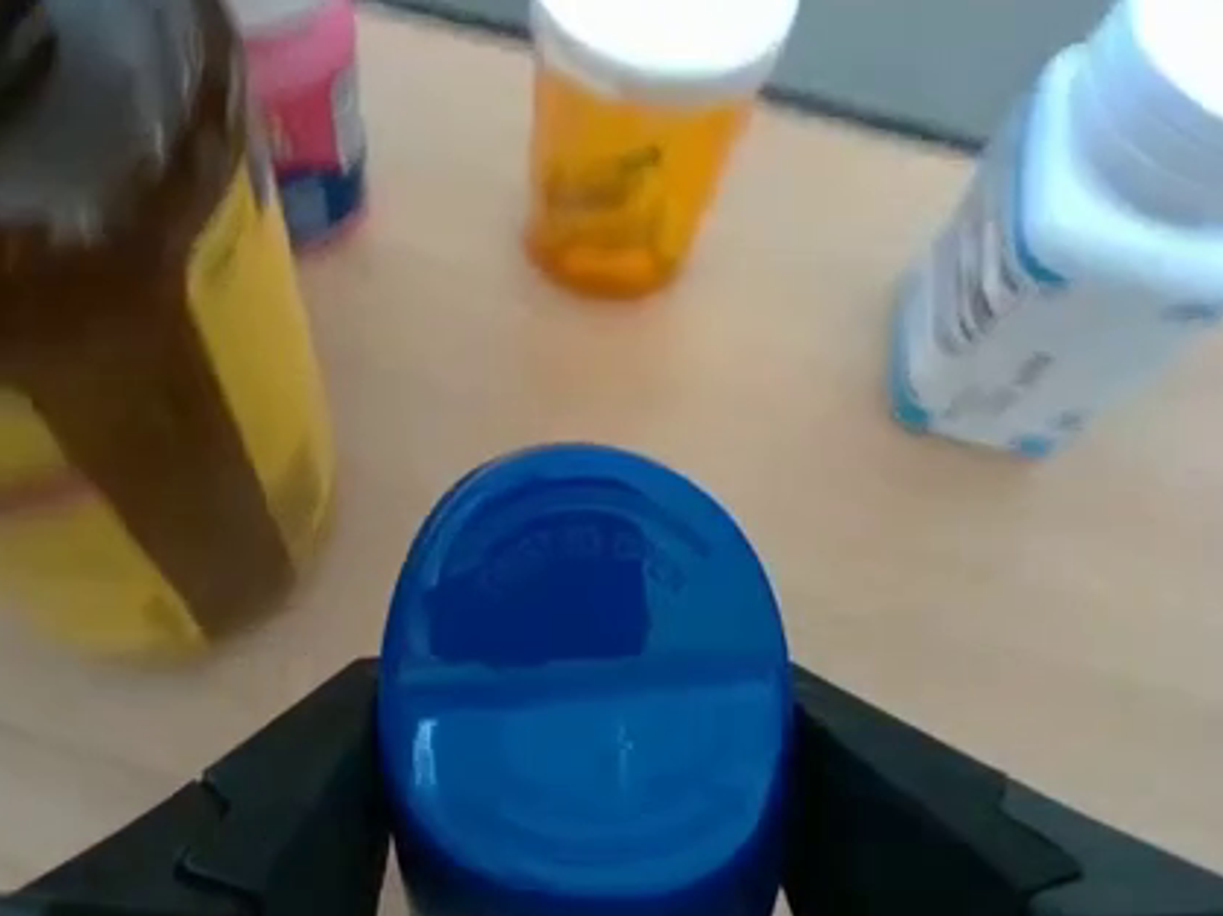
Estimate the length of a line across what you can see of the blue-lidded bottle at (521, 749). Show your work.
Real size ~ 3.7 cm
Endpoints: (378, 749), (785, 749)
Size in pixels = 785 - 378 = 407 px
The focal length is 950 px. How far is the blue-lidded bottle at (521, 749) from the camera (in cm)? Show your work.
Distance = focal length * real size / size in pixels = 950 * 3.7 / 407 = 8.6 cm
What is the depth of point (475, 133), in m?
0.231
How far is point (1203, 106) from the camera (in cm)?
13.0
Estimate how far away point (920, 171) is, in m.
0.232
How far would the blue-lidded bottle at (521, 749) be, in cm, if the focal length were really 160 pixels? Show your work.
Distance = focal length * real size / size in pixels = 160 * 3.7 / 407 = 1.5 cm
